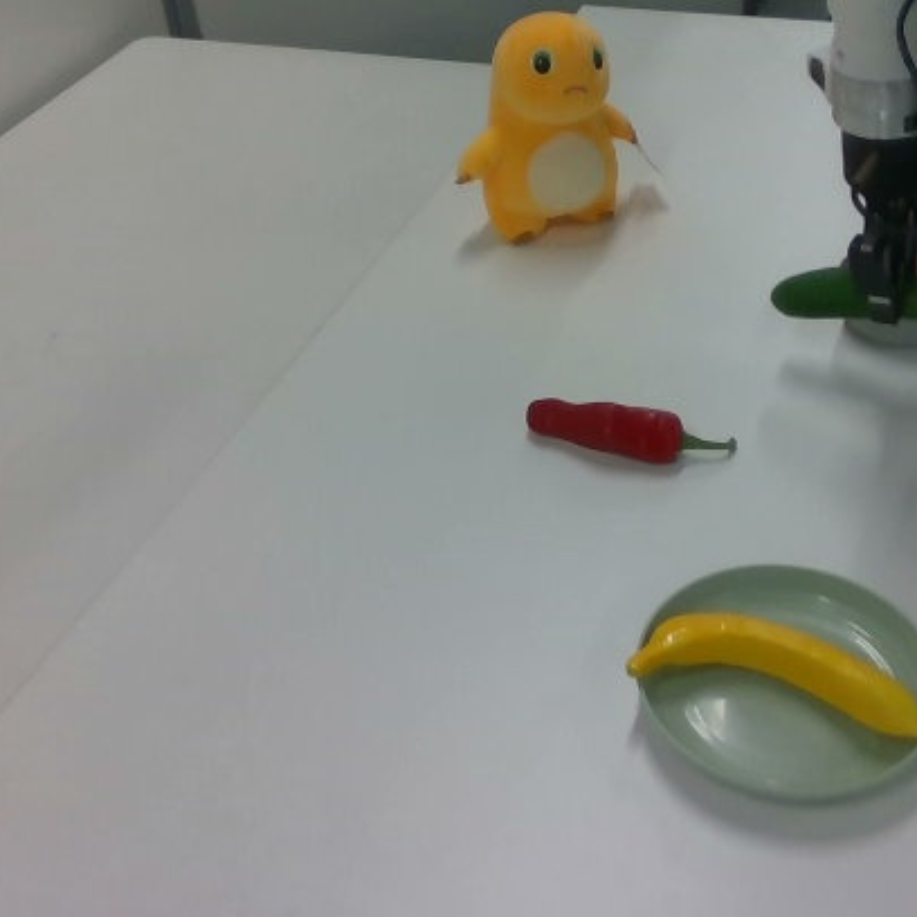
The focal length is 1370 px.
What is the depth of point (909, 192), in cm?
102.5
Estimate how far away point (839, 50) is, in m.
0.978
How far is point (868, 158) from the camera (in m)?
1.016
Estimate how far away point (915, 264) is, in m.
1.128
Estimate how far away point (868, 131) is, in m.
0.994
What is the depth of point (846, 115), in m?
1.002
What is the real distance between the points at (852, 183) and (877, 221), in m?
0.035
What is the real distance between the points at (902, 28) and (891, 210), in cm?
15.2
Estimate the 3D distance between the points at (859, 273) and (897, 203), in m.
0.060
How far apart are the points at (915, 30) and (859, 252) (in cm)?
17.5
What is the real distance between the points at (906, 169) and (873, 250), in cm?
6.4
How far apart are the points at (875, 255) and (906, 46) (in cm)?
16.1
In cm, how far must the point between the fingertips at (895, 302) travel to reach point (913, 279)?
2.5
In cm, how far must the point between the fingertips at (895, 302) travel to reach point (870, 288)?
7.3
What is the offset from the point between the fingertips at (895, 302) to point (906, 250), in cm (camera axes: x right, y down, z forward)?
-1.0, -3.7, -6.6
